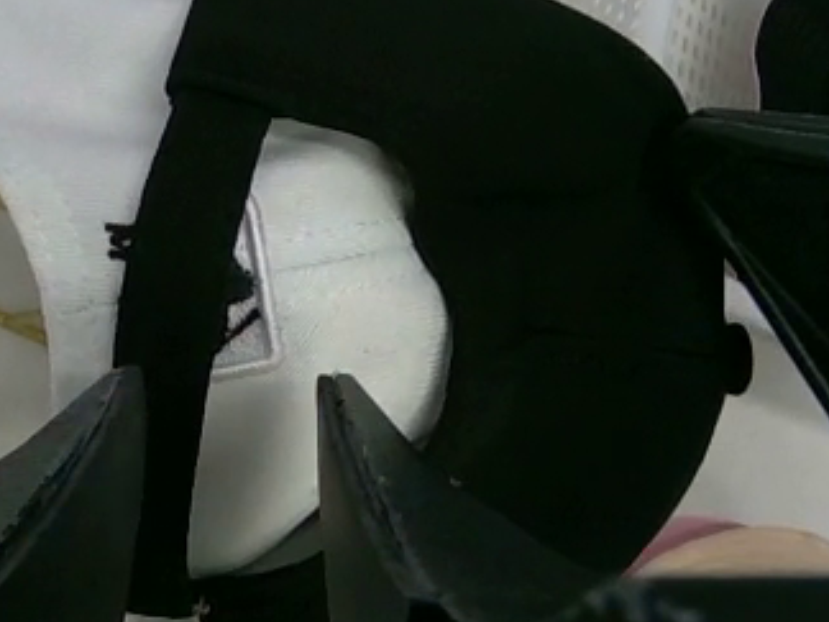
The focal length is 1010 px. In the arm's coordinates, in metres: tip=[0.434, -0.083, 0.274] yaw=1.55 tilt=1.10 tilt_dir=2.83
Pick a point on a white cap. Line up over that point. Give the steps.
White cap: pixel (8, 44)
Going straight down, the gripper lands at: (197, 389)
Gap right in the image ≈ -0.027 m
Gap up in the image ≈ 0.059 m
Image right, in the arm's axes = (cos(yaw), sin(yaw)) = (cos(1.55), sin(1.55)) = (0.021, 1.000)
Image up, in the arm's axes = (-sin(yaw), cos(yaw)) = (-1.000, 0.021)
Move = gap right · image right + gap up · image up = -0.027 · (0.021, 1.000) + 0.059 · (-1.000, 0.021) = (-0.060, -0.026) m
New position = tip + move = (0.434, -0.083) + (-0.060, -0.026) = (0.374, -0.109) m
Distance to move = √((-0.060)² + (-0.026)²) = 0.065 m
Lined up to begin with (within 0.02 m)? 0.065 ≥ 0.02, so no
